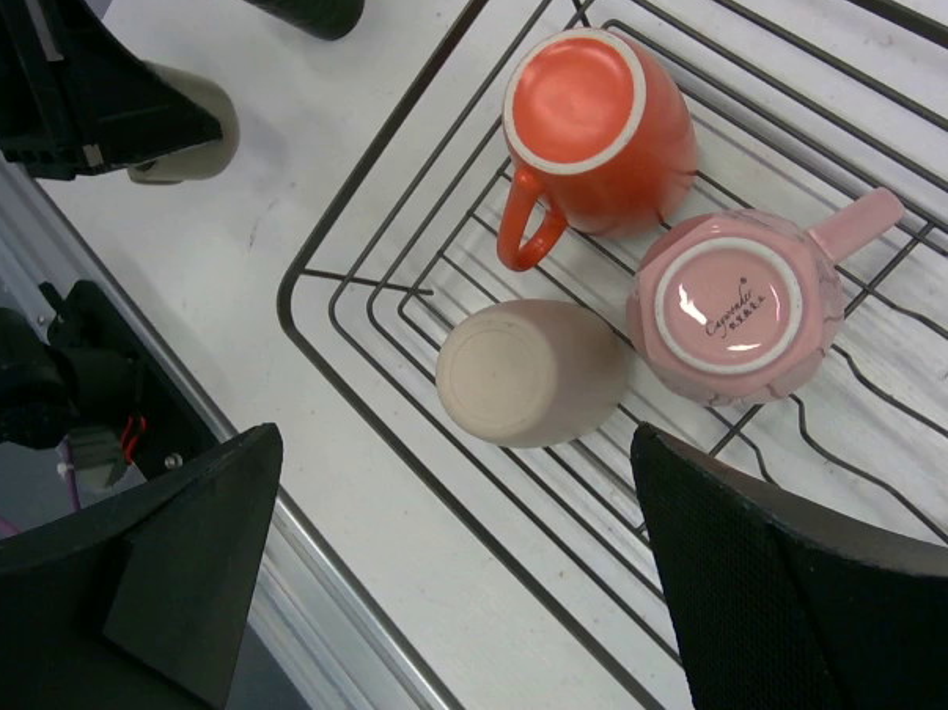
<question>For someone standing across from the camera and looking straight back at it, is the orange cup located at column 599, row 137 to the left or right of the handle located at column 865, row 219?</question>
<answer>right</answer>
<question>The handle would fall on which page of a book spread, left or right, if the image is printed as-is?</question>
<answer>right</answer>
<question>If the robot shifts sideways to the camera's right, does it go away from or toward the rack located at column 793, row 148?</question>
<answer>toward</answer>
